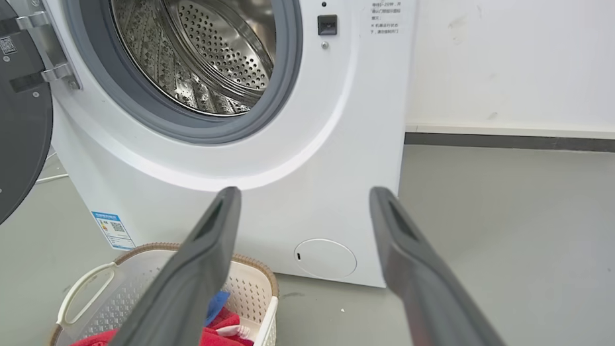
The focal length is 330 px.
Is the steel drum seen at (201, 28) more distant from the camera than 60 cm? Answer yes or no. yes
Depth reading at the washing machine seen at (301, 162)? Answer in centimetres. 47.7
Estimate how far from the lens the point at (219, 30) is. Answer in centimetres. 76.5
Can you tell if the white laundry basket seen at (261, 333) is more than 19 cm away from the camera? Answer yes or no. yes
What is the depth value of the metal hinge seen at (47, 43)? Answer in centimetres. 46.0
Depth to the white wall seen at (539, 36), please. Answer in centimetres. 83.2
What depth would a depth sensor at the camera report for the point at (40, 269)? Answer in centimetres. 74.1
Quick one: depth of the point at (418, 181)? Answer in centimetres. 91.7
